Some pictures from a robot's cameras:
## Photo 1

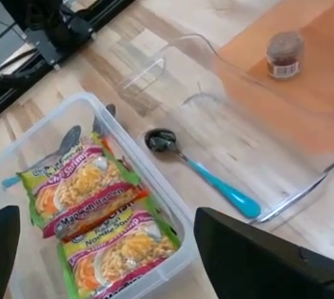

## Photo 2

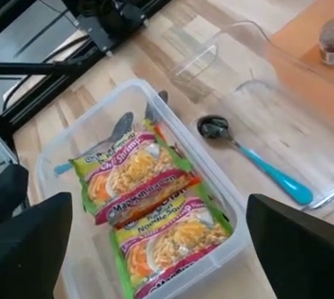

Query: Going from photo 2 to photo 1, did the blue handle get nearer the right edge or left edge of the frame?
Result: left edge
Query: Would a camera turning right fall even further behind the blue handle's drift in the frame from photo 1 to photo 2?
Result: no
